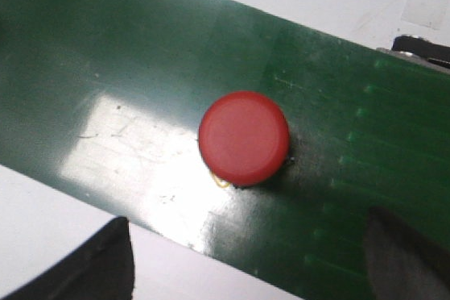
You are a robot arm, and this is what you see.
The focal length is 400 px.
Move the end effector until it points at the red button — how far in each direction, sideways and vertical? (in millimetres) Answer in a sentence. The horizontal and vertical correction to target the red button is 4 mm to the left and 13 mm up.
From the fingertips, how far forward (along the gripper axis) is the red button? (in millimetres) Answer in a sentence. In the pointing direction, the distance still to close between the jaws and the red button is 54 mm.
